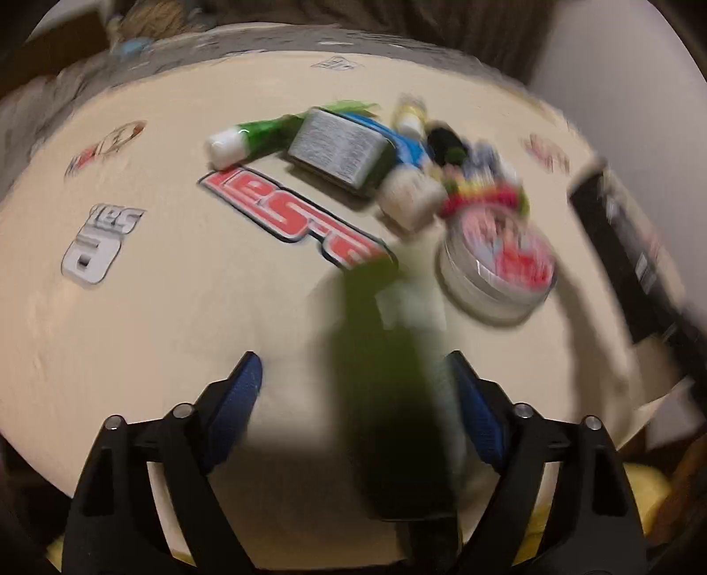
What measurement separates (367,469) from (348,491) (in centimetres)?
1.2

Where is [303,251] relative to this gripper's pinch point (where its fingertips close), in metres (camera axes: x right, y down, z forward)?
(-0.026, -0.052, 0.006)

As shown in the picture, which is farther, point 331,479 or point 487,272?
point 487,272

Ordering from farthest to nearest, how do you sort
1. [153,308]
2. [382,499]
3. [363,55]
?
1. [363,55]
2. [153,308]
3. [382,499]

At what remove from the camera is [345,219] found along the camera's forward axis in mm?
153

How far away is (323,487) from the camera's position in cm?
8.3

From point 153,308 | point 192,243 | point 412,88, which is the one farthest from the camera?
point 412,88

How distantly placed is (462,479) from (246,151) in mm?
223

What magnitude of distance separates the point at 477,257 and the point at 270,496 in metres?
0.135

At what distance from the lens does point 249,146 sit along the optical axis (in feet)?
0.520

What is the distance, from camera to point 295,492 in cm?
8.0

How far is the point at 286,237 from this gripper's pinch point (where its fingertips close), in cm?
7.0

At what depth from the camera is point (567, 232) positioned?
194mm

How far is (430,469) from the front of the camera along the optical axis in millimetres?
91

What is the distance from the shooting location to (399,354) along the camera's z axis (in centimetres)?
11.6

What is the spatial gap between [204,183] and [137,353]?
0.116 m

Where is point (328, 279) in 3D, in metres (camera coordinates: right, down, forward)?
(-0.013, -0.003, 0.130)

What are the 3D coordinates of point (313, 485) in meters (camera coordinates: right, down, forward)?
(-0.016, 0.076, 0.082)

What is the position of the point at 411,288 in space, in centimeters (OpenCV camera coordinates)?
(2.8, 0.1, 13.5)

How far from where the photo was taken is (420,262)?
0.144 meters

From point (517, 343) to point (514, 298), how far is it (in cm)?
3.3

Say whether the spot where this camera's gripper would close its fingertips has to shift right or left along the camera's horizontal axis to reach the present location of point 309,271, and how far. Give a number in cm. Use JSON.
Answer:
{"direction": "left", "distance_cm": 2.1}

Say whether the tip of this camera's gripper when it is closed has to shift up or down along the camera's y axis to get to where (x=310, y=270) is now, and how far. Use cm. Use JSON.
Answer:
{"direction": "up", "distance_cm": 4.2}

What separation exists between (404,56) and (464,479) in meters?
0.704

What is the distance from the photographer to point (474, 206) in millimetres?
141

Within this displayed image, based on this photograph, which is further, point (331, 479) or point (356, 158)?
point (356, 158)
